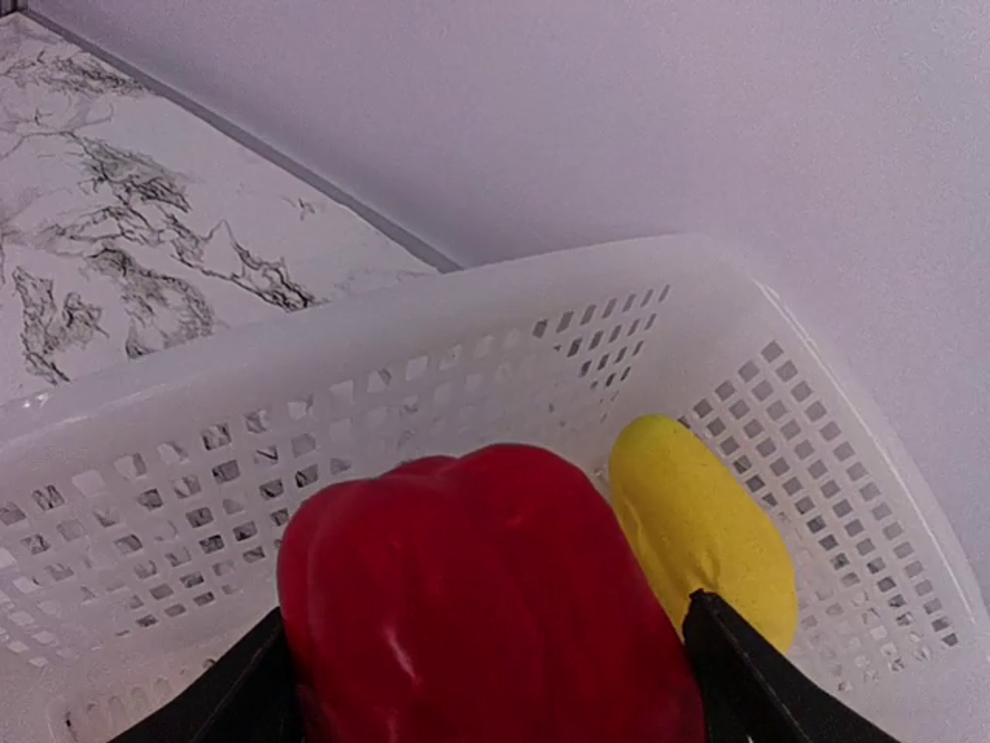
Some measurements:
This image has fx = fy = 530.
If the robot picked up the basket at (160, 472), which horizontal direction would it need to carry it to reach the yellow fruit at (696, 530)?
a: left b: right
b
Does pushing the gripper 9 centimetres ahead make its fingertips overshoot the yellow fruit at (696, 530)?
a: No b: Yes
b
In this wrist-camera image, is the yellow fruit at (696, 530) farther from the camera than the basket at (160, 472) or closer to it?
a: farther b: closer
a
